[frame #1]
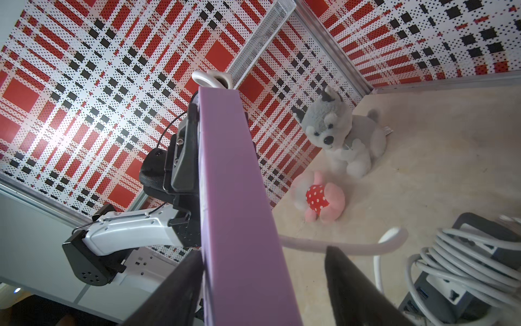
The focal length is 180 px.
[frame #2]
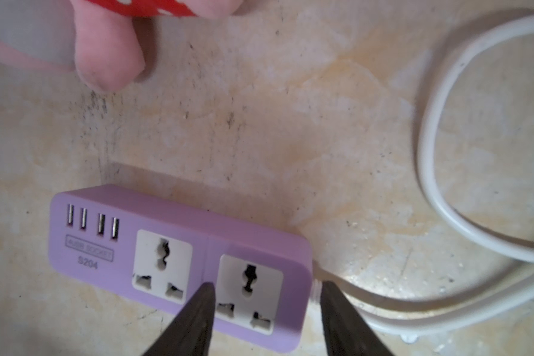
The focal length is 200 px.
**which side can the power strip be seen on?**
left

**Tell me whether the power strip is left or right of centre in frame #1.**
right

